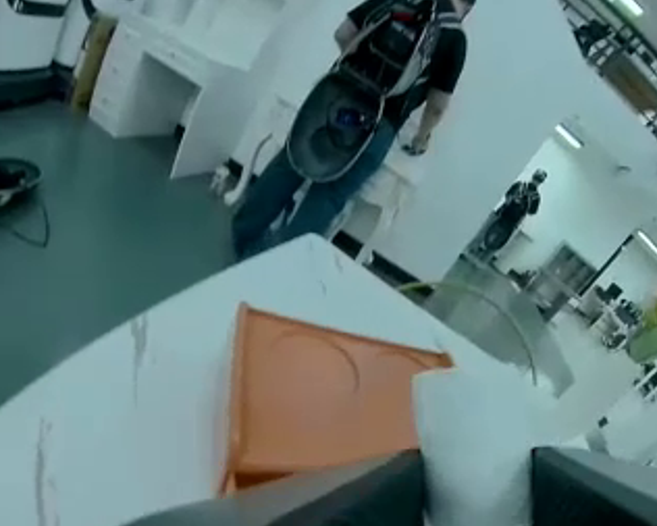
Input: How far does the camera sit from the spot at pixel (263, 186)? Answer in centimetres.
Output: Estimated at 161.4 centimetres.
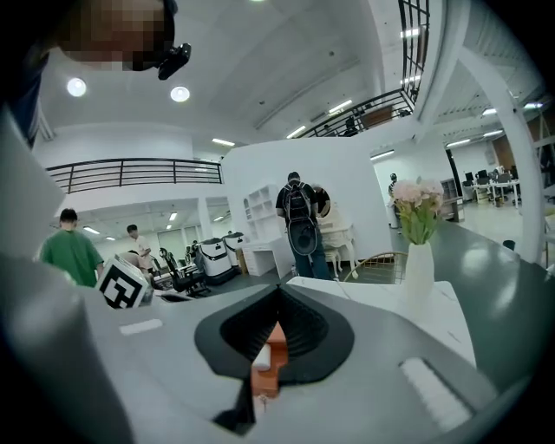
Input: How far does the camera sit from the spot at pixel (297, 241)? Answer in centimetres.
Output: Estimated at 159.0 centimetres.
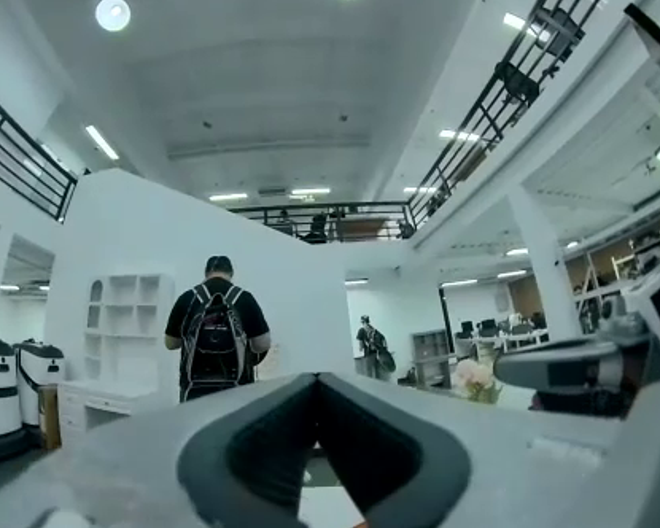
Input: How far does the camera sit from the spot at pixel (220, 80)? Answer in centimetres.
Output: Estimated at 380.5 centimetres.
